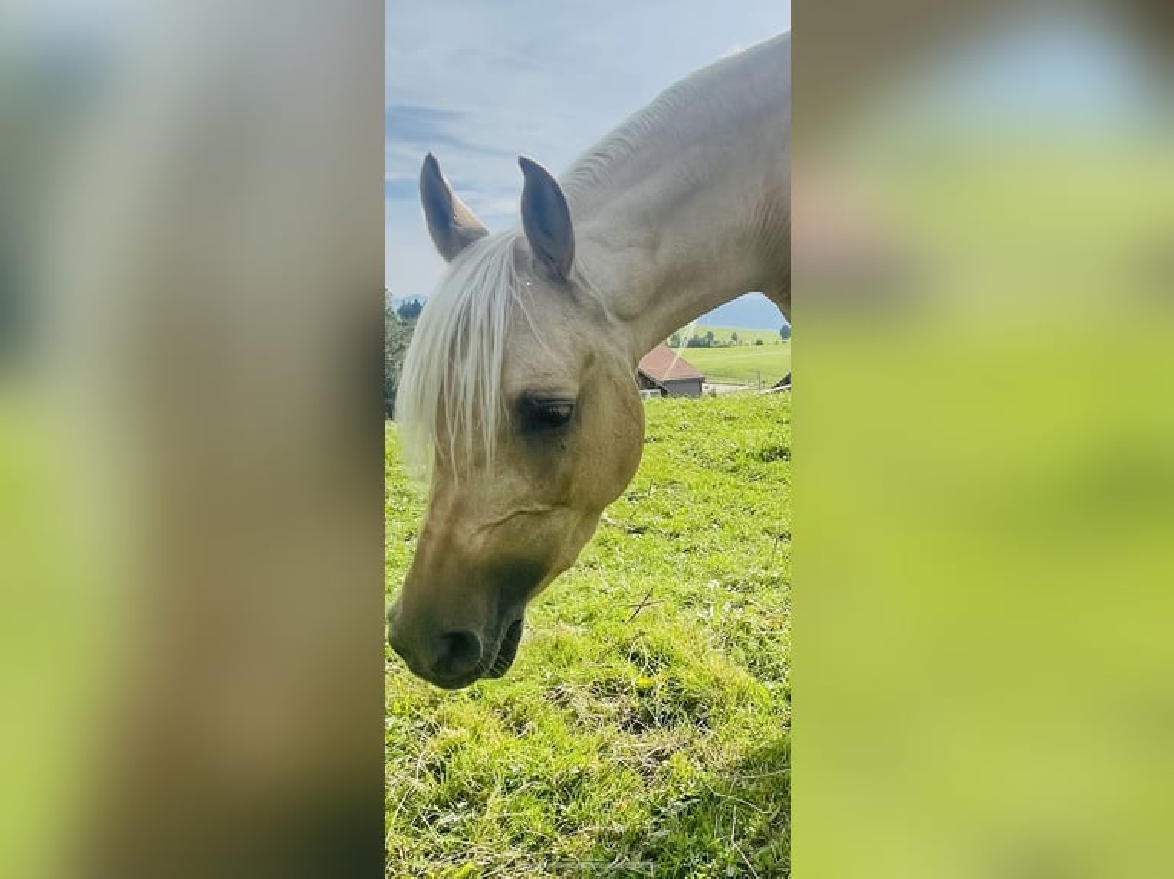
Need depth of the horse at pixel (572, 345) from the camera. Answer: 106.1 centimetres from the camera.
